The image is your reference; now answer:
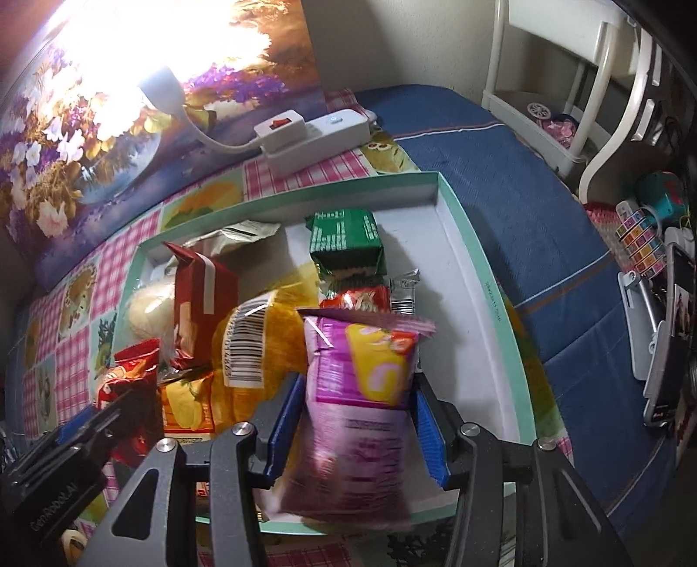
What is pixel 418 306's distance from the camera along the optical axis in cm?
17.8

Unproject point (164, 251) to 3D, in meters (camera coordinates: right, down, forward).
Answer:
(-0.185, -0.055, 0.212)

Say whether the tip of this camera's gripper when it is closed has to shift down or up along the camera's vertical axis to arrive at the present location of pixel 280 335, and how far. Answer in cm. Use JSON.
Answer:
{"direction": "up", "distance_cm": 2.3}

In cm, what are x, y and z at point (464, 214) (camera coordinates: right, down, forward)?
(8.0, -6.7, 17.2)

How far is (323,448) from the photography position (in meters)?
0.088

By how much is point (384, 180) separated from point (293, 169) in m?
0.108

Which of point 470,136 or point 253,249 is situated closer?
point 253,249

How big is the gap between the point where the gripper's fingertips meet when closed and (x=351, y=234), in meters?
0.087

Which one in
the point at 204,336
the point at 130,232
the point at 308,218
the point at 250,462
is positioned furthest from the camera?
the point at 130,232

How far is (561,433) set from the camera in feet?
0.432

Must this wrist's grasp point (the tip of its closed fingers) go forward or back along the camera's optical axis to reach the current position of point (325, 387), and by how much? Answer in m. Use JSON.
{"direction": "back", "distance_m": 0.036}

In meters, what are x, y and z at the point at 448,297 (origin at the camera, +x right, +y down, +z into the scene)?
(0.067, -0.007, 0.179)

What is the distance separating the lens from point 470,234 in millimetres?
170

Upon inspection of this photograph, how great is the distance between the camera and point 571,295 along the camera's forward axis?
17.1 cm

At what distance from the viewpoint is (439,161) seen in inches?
9.45

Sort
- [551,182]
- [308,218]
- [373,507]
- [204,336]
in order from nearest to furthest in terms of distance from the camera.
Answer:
[373,507]
[204,336]
[308,218]
[551,182]

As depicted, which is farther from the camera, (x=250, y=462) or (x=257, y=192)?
(x=257, y=192)

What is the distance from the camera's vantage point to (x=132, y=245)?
24.4 cm

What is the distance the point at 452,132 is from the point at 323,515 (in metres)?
0.375

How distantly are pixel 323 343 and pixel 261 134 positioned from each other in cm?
22.2

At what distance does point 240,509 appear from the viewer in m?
0.043

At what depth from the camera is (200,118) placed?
213 millimetres

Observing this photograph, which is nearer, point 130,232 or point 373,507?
point 373,507

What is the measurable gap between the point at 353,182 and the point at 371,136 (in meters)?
0.122

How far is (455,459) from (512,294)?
153 mm

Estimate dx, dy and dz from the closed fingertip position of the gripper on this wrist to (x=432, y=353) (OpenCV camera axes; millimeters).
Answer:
(50, -7, 36)
